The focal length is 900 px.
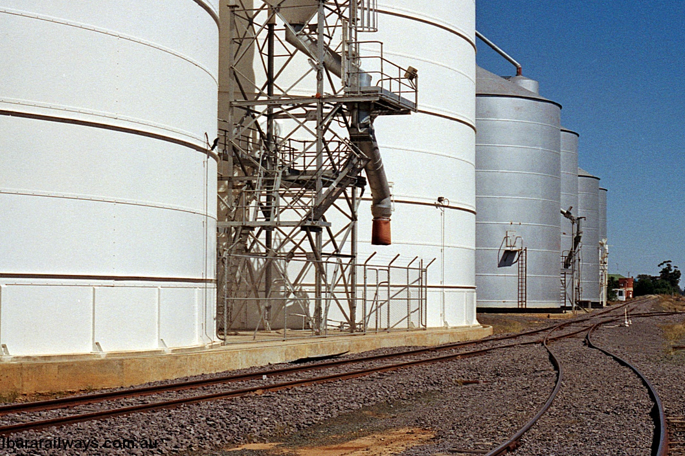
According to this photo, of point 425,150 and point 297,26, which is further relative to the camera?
point 425,150

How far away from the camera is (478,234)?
1995 inches

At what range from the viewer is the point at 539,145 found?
53.4 m

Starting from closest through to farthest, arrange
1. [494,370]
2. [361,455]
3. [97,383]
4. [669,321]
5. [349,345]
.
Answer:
[361,455] → [97,383] → [494,370] → [349,345] → [669,321]

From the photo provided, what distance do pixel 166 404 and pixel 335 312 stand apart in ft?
50.4

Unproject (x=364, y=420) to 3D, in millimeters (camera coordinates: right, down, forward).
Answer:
(339, 2996, 14141)

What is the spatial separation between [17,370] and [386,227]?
14.3 metres

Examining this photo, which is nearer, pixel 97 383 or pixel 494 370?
pixel 97 383

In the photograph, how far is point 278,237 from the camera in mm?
26874

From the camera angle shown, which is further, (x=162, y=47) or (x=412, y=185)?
(x=412, y=185)

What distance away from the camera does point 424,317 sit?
31797 millimetres

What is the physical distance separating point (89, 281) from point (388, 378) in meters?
6.19

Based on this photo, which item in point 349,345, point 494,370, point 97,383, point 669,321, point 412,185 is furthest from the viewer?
point 669,321

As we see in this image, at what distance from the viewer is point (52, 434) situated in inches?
431

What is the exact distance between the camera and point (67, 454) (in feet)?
33.4

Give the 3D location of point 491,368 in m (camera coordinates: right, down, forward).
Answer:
(3.38, 3.20, 20.59)

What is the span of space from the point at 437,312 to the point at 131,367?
17269 mm

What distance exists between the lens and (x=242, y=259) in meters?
25.8

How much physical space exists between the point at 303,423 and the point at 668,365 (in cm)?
1174

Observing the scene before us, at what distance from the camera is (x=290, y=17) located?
90.2 feet

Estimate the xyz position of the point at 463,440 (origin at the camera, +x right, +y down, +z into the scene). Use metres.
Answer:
(1.51, 2.65, 11.28)

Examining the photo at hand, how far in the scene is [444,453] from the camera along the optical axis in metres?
10.2

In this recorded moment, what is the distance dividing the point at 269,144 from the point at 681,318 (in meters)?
35.5
